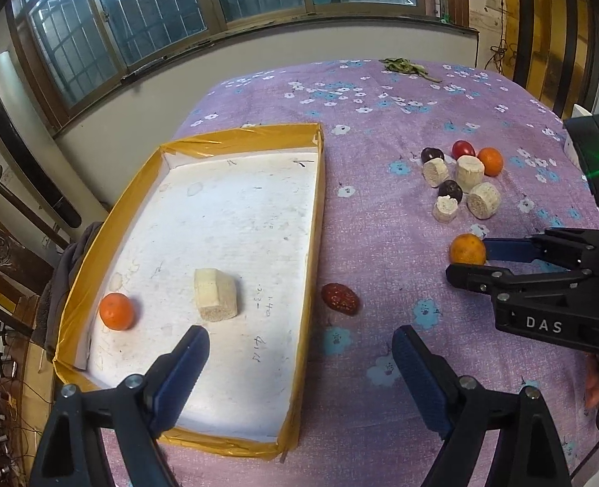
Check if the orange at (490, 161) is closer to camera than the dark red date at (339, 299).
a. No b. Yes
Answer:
a
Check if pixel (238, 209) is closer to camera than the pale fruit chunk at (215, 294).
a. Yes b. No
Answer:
b
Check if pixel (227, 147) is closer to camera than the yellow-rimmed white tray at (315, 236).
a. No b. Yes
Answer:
a
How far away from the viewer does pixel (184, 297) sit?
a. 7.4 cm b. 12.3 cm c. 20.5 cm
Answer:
c
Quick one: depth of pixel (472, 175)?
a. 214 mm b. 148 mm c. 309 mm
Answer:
a
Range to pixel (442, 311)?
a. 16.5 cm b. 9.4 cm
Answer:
a
